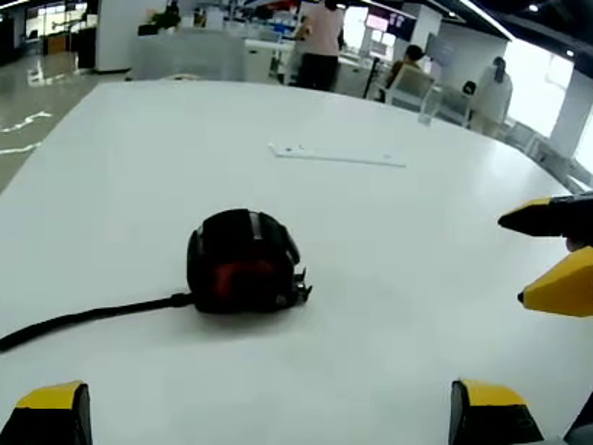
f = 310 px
Which is closest to the camera between the surface at (387,71) and the tape measure at pixel (245,263)? tape measure at pixel (245,263)
camera to the surface at (308,402) distance pls
(in inches) Leave out the unit. 7.8
For this image, determine the depth of the surface at (500,50). (in inches) Leave out the unit. 180.8
the surface at (221,421) vs the surface at (86,435), which is further away surface at (221,421)
Which of the two, the surface at (77,312) or the surface at (367,296), is further from the camera? surface at (367,296)
